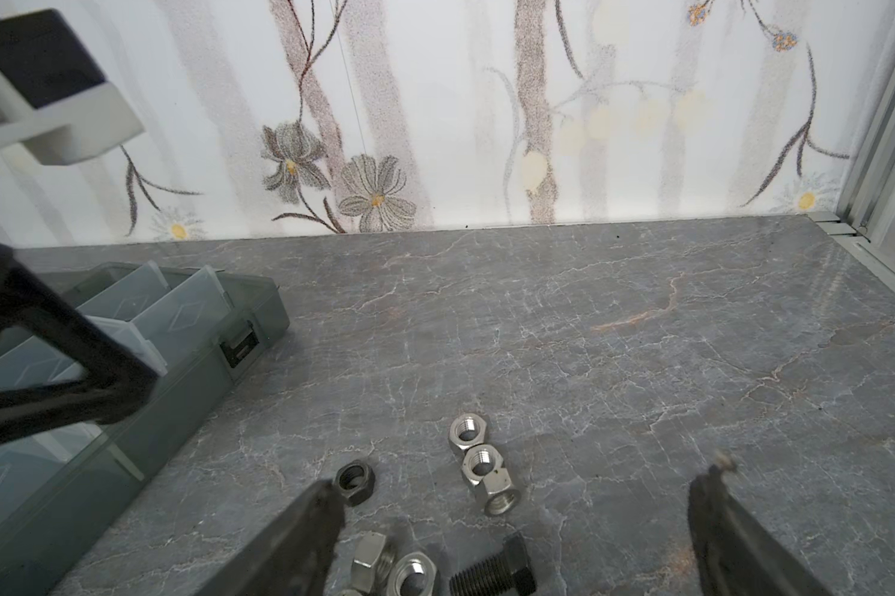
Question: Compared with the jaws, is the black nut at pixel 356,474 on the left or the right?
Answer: left

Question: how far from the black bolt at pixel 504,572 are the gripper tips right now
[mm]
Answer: 136

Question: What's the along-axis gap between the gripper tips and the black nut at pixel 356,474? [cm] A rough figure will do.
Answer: 12

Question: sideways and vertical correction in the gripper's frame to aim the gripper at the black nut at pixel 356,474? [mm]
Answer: 98 left and 138 down

